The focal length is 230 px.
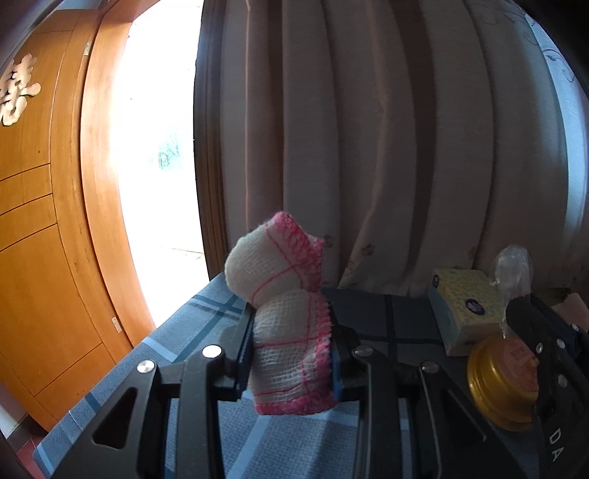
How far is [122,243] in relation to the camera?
2.903 ft

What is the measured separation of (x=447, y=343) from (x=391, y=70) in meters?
0.300

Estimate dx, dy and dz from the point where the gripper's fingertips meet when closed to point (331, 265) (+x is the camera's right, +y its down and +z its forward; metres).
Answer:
(0.061, -0.015, 0.184)

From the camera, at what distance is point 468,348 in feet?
0.544

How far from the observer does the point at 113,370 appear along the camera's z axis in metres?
0.159

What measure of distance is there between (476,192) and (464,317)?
160 millimetres

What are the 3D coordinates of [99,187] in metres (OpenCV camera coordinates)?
(-0.844, -0.288, 0.714)

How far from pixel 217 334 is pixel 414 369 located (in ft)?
0.718

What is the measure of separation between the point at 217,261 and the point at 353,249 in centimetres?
26.3

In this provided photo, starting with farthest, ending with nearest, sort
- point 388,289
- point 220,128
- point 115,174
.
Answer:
point 115,174, point 220,128, point 388,289

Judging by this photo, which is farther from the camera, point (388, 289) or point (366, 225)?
point (388, 289)

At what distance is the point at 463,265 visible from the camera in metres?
0.255

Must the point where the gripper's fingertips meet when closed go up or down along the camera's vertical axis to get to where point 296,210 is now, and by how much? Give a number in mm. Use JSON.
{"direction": "up", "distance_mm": 87}

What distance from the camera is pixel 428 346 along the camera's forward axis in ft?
0.649

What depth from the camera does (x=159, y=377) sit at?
0.205 ft

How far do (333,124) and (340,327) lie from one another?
23.3cm

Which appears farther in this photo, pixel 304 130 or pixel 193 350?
pixel 304 130

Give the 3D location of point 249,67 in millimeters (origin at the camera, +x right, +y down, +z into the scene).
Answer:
(-46, -219, 199)

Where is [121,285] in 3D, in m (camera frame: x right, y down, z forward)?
(-0.838, 0.168, 0.894)

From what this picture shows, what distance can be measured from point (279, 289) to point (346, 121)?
0.233 meters

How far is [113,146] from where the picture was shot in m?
0.729

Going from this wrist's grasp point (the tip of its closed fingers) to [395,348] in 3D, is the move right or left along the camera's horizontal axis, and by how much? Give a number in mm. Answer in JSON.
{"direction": "right", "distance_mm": 113}

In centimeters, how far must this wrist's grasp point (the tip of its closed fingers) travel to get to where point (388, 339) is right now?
15.4

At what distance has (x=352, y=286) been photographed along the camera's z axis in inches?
12.39

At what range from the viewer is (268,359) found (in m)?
0.084

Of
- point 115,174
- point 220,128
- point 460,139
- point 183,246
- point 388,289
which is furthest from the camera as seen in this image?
point 183,246

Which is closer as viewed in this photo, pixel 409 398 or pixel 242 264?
pixel 409 398
